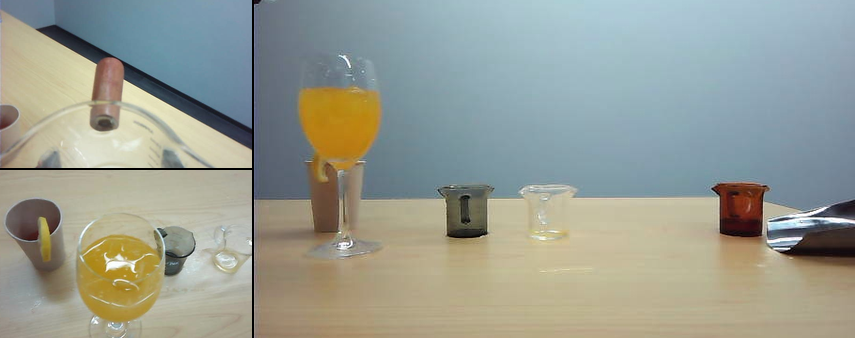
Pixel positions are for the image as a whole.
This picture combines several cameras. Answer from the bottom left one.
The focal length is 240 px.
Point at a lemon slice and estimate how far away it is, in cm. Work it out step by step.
Position in the image: (43, 239)
Endpoints: (42, 217), (47, 262)
Span in pixels = √((47 - 42)² + (262 - 217)²) = 45 px
Real span ≈ 5.3 cm
Distance from the camera = focal length · real span / span in pixels = 240 · 5.3 / 45 = 28.3 cm
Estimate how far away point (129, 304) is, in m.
0.192
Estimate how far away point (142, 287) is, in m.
0.188
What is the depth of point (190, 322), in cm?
35.8
